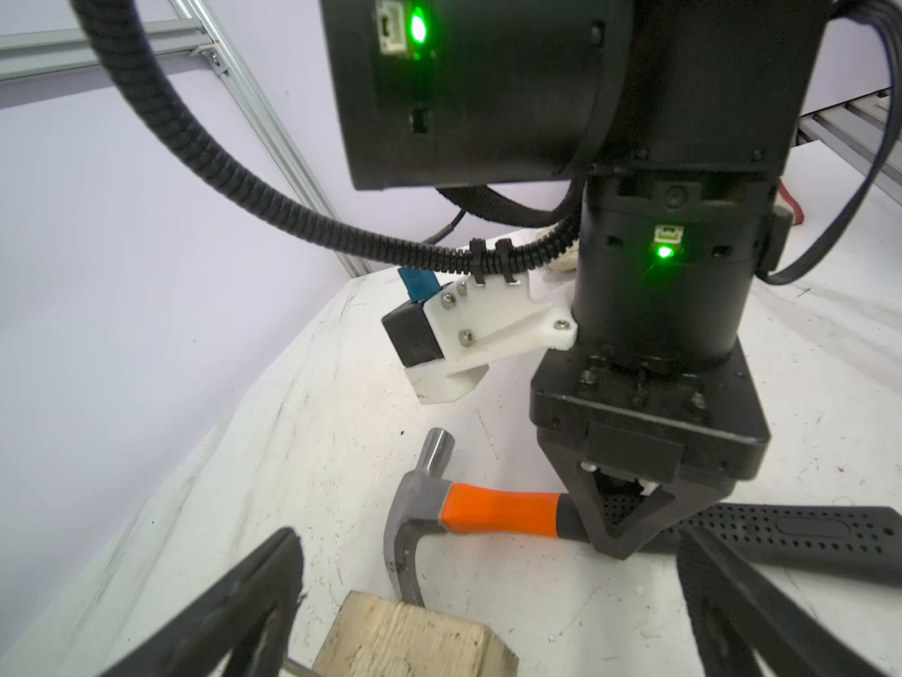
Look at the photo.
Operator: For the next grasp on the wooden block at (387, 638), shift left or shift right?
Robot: Confirmed: left.
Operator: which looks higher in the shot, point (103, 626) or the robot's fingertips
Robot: The robot's fingertips are higher in the shot.
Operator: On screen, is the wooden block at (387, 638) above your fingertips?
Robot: No.
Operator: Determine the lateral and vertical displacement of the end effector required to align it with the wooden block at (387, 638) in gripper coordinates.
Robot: Go 0.047 m to the left and 0.097 m down.
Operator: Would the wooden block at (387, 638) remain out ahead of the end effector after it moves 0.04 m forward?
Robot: No
